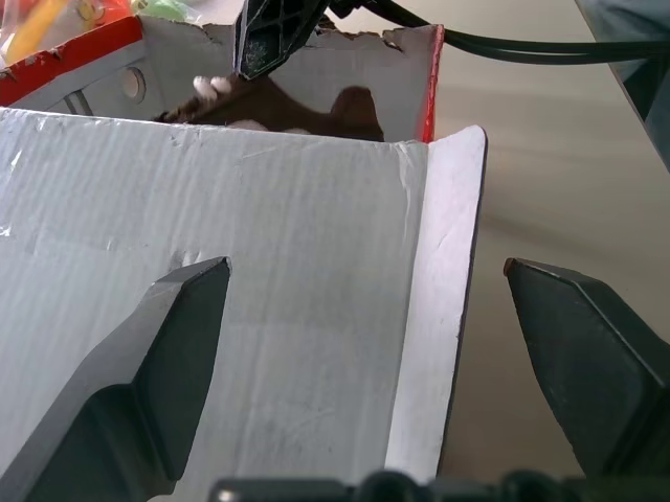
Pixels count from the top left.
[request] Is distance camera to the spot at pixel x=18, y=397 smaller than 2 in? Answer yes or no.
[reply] No
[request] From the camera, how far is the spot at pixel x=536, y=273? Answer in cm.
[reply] 9.2 cm
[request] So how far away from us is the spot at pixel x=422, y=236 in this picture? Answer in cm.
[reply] 9.3 cm
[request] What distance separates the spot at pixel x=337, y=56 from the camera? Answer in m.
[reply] 0.185 m
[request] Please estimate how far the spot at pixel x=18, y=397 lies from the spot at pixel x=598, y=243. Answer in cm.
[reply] 20.5 cm
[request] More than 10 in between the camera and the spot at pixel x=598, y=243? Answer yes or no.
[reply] No
